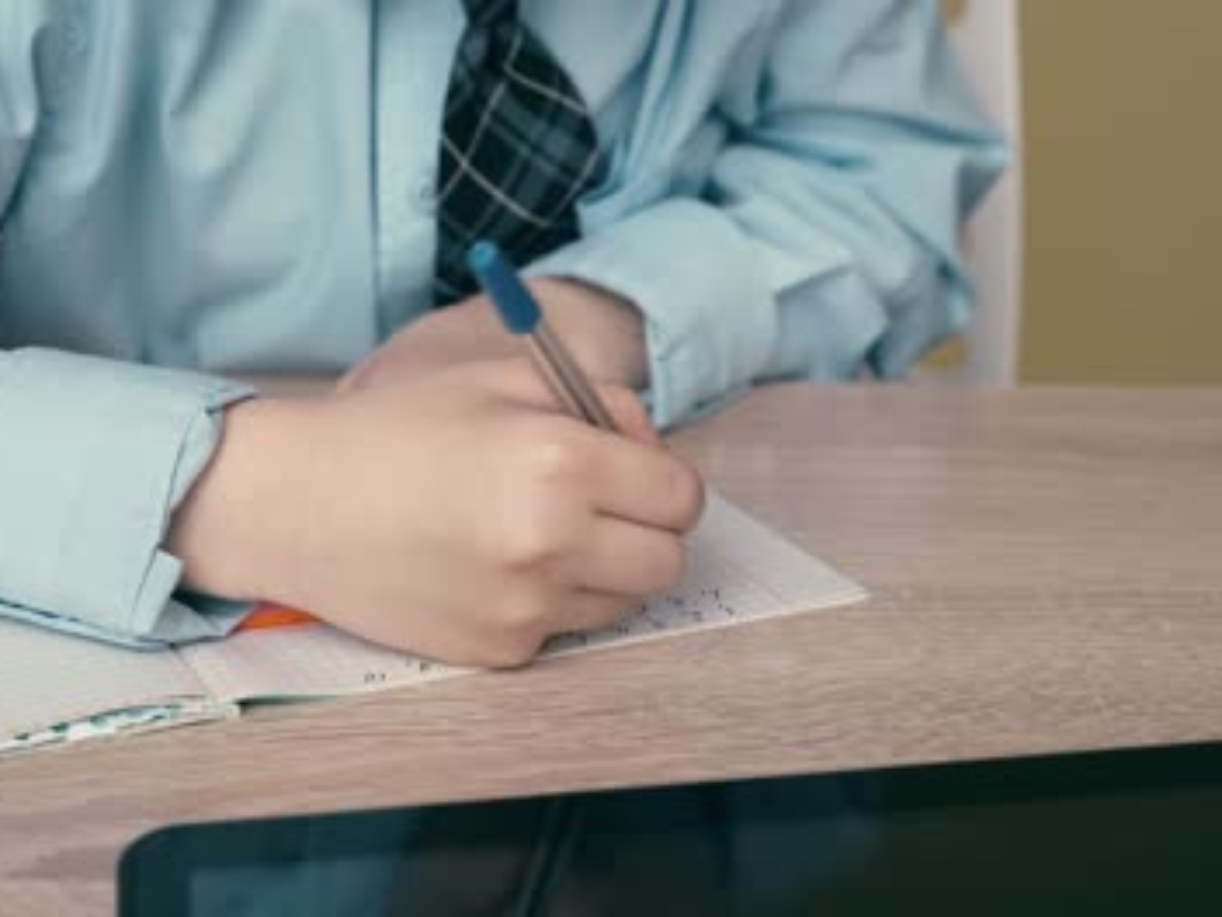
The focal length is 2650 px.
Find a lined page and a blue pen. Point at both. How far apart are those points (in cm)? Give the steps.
Lined page: at (696, 606), depth ~ 63.2 cm
Blue pen: at (536, 335), depth ~ 61.4 cm
Gap in the image plane ~ 7.4 cm
Depth gap = 63.2 - 61.4 = 1.8 cm
Straight-line distance = sqrt(gap in the image plane**2 + depth gap**2) = sqrt(7.4**2 + 1.8**2) = 7.6 cm
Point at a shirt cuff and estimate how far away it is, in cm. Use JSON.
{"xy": [78, 494], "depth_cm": 62.4}
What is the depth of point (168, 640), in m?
0.61
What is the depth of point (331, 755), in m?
0.56
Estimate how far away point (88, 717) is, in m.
0.56
